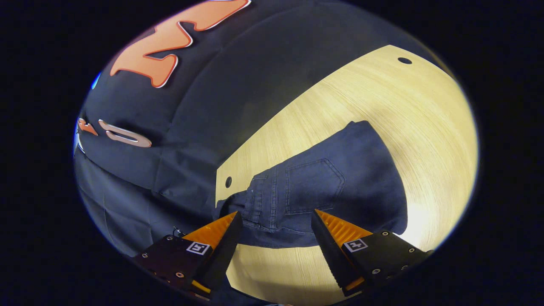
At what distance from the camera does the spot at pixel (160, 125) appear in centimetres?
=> approx. 35.1 cm
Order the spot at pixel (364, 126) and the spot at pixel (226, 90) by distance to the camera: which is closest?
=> the spot at pixel (364, 126)
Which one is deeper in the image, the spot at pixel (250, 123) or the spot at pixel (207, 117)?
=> the spot at pixel (250, 123)
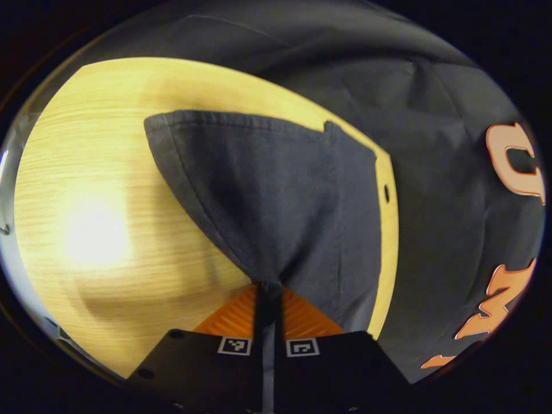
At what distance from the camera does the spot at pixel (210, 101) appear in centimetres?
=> approx. 13.4 cm
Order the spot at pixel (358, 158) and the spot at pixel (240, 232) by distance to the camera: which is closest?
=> the spot at pixel (240, 232)
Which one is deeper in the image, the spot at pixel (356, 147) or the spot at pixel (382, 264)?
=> the spot at pixel (382, 264)
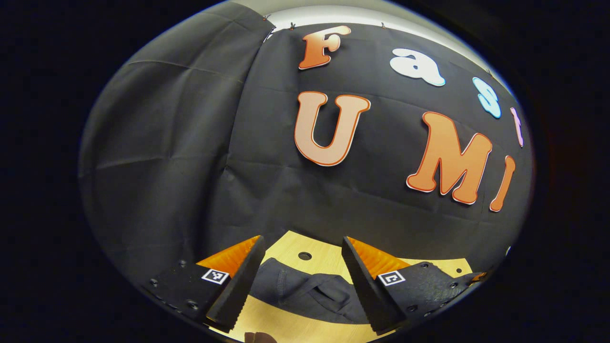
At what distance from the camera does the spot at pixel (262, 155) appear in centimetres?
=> approx. 69.6 cm
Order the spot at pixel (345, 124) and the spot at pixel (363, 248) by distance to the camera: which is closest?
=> the spot at pixel (363, 248)
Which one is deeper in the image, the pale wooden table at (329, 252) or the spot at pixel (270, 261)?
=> the pale wooden table at (329, 252)
